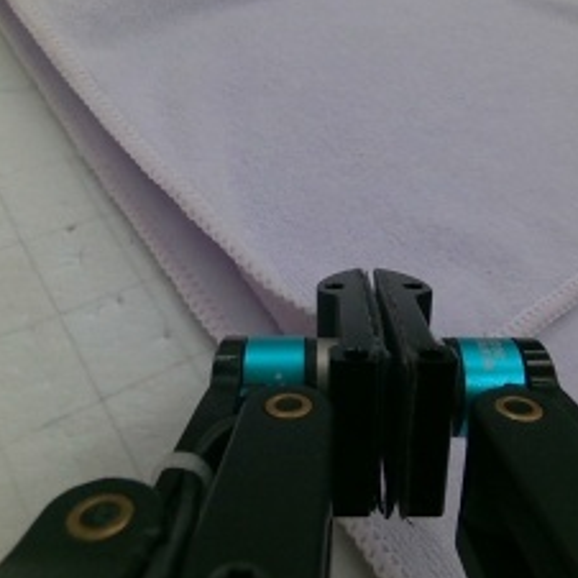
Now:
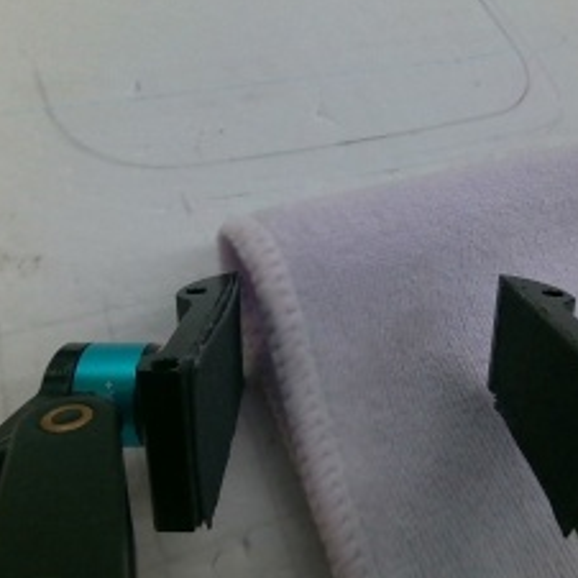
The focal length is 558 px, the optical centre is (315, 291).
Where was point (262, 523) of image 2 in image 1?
[131, 286]
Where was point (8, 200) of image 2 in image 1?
out of view
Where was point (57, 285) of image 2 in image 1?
out of view
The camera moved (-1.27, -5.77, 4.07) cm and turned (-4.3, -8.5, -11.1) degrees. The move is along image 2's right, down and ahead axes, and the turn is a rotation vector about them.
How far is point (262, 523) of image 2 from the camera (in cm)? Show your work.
Match in image 1: (131, 286)
Lens distortion: small
Corrected for the turn = (131, 286) rotated by (4.3, 8.5, 11.1) degrees = (226, 219)
Shift in y = 219 - 523 = -304 px
Pixels from centre = 219 - 291 = -72 px
Depth = (focal length × move down - pixels from centre × move ahead) / shift = (558 × (-5.77) - (-72) × 4.07) / (-304) = (-3219.66 - (-293.04)) / (-304) = -2926.62 / (-304) = 9.6 cm
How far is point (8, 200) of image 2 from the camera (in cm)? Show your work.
Match in image 1: out of view, so can't triangulate
Estimated depth ≈ 11.8 cm
